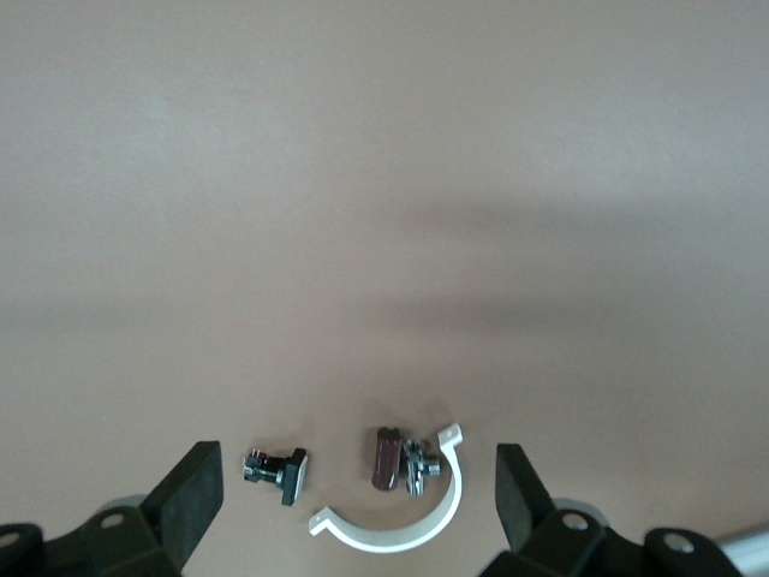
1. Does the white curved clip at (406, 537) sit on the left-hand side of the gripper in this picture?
No
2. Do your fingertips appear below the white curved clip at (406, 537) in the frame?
No.
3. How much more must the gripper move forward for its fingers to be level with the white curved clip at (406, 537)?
Roughly 340mm ahead of the tips.
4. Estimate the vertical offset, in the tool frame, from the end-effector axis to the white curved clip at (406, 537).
Move 245mm down.
